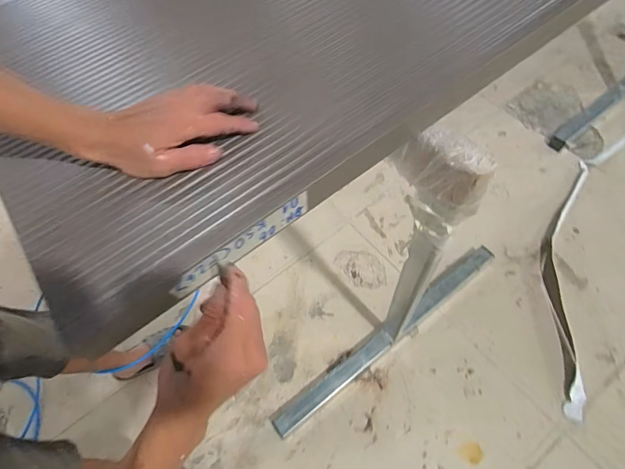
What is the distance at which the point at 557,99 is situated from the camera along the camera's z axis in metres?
1.62

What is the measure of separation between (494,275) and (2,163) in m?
1.25

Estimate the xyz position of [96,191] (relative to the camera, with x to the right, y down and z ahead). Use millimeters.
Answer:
(-216, -43, 372)

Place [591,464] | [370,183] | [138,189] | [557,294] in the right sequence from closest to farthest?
[138,189] < [591,464] < [557,294] < [370,183]

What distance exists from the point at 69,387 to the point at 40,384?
8.2cm

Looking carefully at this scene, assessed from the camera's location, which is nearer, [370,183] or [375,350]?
[375,350]

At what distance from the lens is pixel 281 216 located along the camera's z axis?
36.1cm

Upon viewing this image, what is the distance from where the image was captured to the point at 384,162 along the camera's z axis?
1397 millimetres

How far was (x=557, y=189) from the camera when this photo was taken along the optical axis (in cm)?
139.6

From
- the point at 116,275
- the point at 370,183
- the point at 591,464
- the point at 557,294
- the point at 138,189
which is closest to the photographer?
the point at 116,275

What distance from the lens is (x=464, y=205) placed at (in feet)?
1.47

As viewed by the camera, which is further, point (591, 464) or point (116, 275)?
point (591, 464)

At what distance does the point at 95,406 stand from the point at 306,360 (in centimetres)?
63.5

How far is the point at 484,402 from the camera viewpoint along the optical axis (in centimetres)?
102.4

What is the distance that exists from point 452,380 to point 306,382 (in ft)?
1.33

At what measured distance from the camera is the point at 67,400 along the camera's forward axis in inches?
43.09

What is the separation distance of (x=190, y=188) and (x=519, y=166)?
4.664 feet

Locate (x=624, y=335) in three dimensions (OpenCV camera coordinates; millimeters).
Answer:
(902, 292, 1107)

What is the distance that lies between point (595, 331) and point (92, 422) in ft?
4.85

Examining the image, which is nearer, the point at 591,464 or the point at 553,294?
the point at 591,464

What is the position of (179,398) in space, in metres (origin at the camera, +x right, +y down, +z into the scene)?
(-0.101, 0.125, 0.285)

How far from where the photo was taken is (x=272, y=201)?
13.73 inches

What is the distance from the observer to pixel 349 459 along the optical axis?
972 mm
